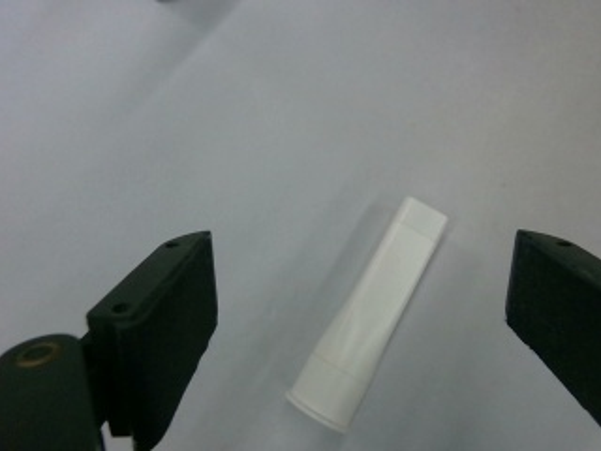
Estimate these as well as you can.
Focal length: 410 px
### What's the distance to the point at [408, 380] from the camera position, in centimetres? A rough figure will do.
Approximately 16 centimetres.

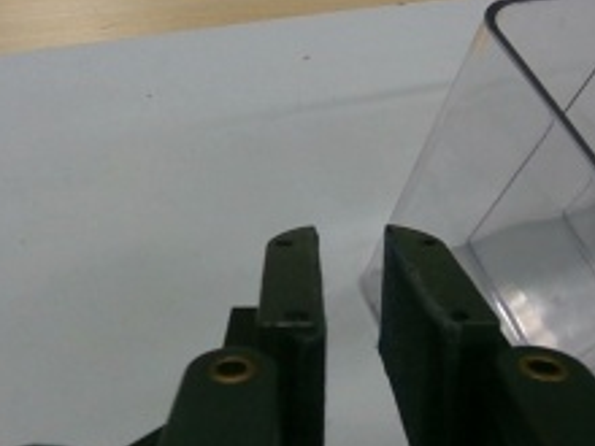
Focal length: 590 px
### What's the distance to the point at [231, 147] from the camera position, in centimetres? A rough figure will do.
Approximately 21 centimetres.

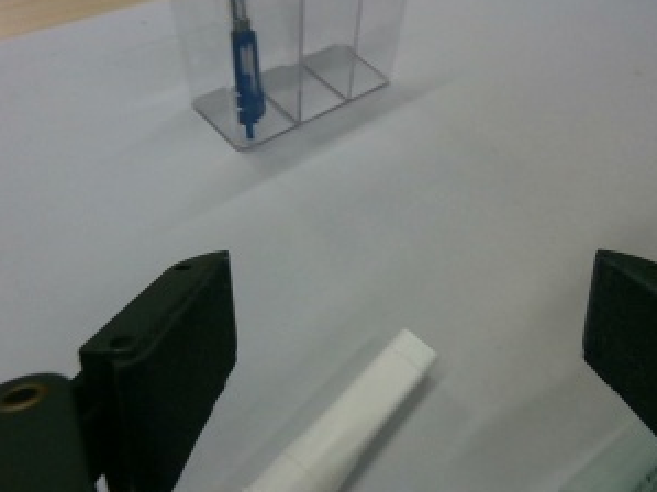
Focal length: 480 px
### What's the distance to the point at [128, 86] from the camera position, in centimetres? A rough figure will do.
Approximately 32 centimetres.

